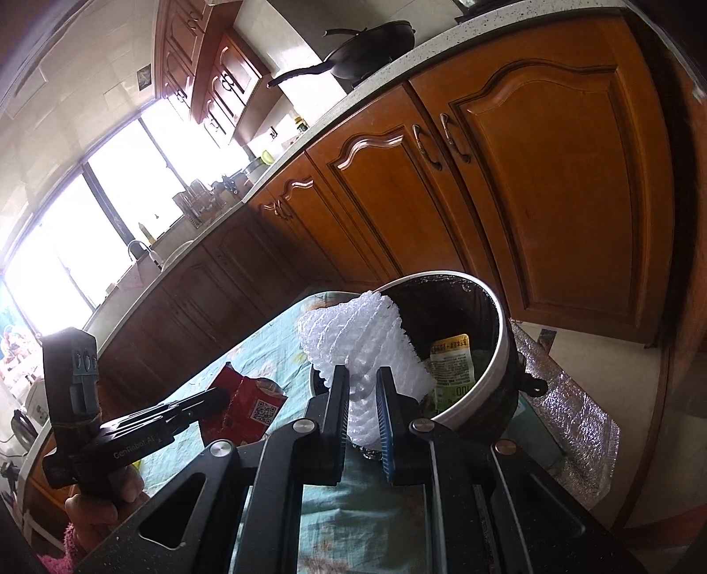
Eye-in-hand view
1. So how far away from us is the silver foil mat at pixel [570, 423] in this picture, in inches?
12.1 inches
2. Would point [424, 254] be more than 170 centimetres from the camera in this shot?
no
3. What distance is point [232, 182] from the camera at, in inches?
66.7 inches
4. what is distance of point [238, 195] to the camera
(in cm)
174.2 centimetres
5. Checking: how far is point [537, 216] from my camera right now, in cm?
44.5 centimetres
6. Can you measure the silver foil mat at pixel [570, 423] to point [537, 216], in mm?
393 millimetres
